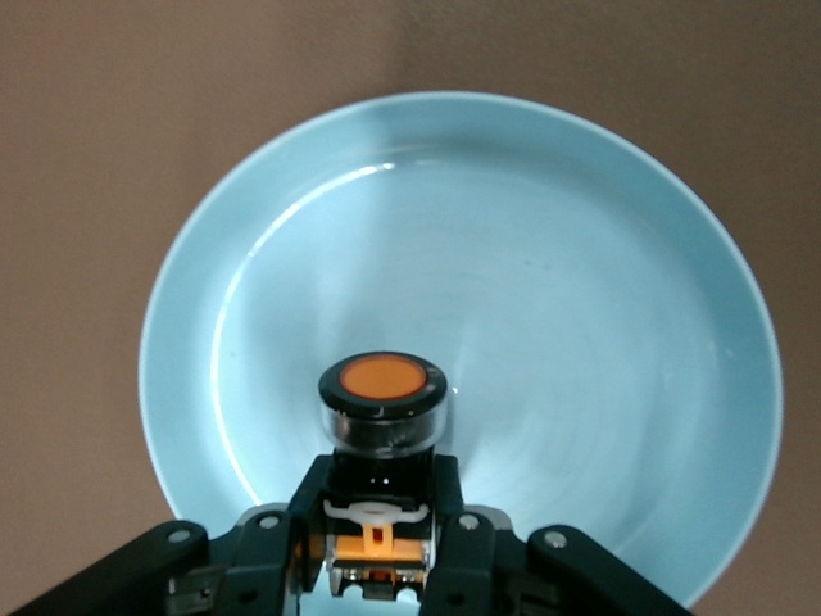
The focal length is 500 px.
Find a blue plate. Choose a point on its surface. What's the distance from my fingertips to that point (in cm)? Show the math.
Where the fingertips would meet: pixel (383, 501), depth ≈ 16.4 cm
Blue plate: pixel (463, 347), depth ≈ 15.5 cm
Forward = object depth − fingertip depth = 15.5 − 16.4 = -0.9 cm
Right of the fingertips ≈ 2.6 cm
Down from the fingertips ≈ -5.2 cm
Distance = √(forward² + right² + down²) = √((-0.9)² + 2.6² + (-5.2)²) = 5.9 cm
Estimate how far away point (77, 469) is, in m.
0.186
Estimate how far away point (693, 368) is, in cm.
14.3
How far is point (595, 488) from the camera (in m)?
0.160
